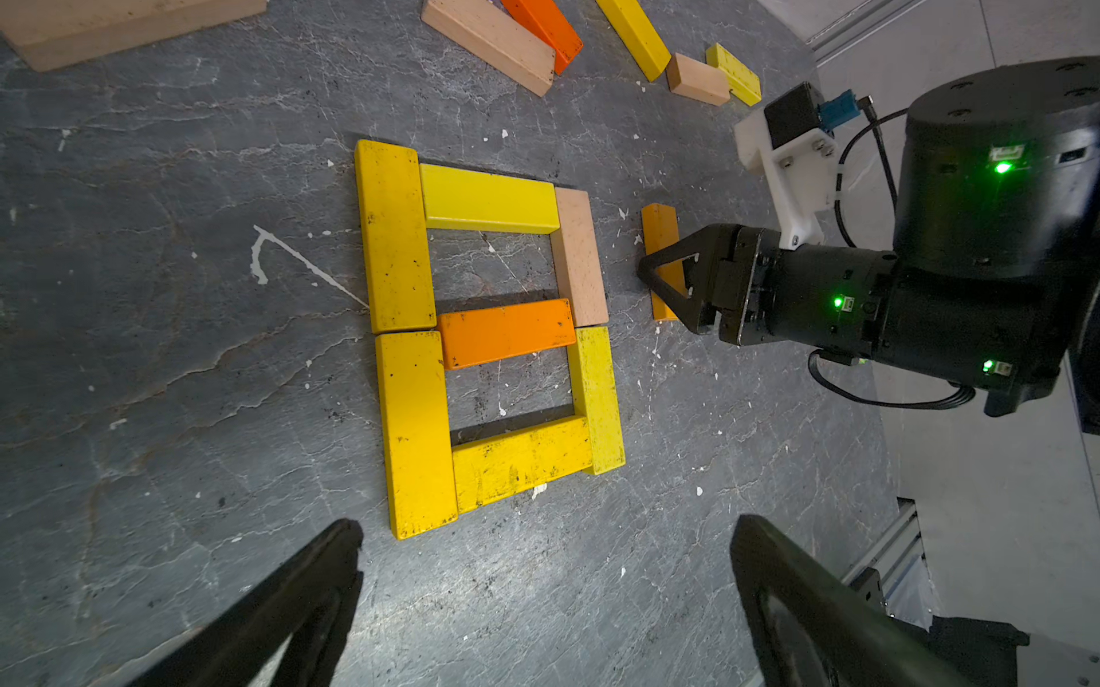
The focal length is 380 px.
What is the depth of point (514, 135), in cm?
26.1
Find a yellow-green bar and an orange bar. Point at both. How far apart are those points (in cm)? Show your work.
Yellow-green bar: pixel (479, 201), depth ≈ 22.1 cm
Orange bar: pixel (487, 335), depth ≈ 21.3 cm
Gap across the image ≈ 7.2 cm
Depth gap = 22.1 - 21.3 = 0.8 cm
Distance = √(gap across the image² + depth gap²) = √(7.2² + 0.8²) = 7.2 cm
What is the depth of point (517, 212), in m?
0.235
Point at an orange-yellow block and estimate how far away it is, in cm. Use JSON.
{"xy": [659, 216], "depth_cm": 31.6}
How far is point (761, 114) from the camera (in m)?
0.238
